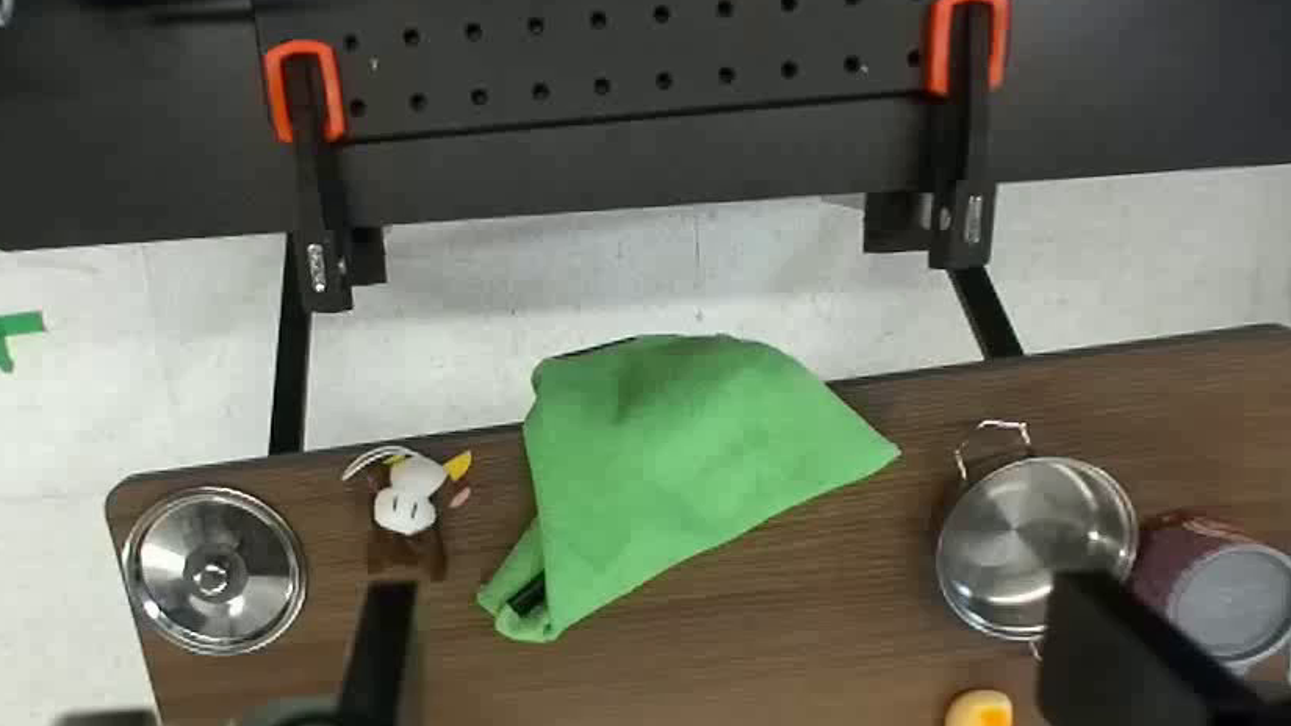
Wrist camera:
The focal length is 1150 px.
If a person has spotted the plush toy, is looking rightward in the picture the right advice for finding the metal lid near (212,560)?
No.

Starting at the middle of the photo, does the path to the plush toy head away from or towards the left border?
Towards.

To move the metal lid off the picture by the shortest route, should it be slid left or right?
Left.

